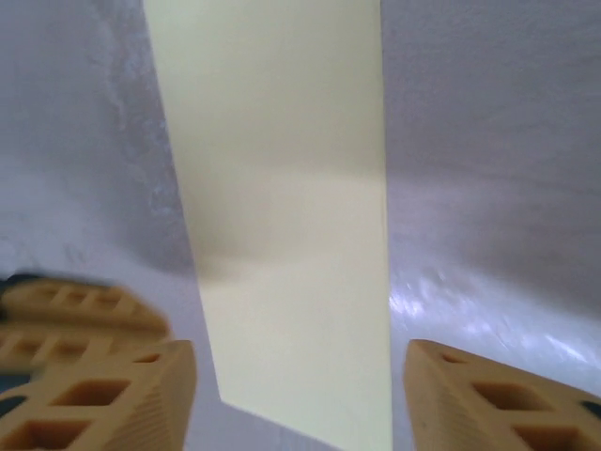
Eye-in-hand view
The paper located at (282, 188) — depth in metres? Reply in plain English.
The camera is 0.142 metres from the paper located at (282, 188).
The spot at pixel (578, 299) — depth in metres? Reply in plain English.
The camera is 0.096 metres from the spot at pixel (578, 299).
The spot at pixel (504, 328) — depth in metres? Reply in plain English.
The camera is 0.110 metres from the spot at pixel (504, 328).
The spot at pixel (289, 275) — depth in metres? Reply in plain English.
The camera is 0.153 metres from the spot at pixel (289, 275).
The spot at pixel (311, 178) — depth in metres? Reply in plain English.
The camera is 0.133 metres from the spot at pixel (311, 178).
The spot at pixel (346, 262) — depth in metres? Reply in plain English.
The camera is 0.135 metres from the spot at pixel (346, 262).
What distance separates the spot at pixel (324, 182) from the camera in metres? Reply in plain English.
Close to 0.130 metres.
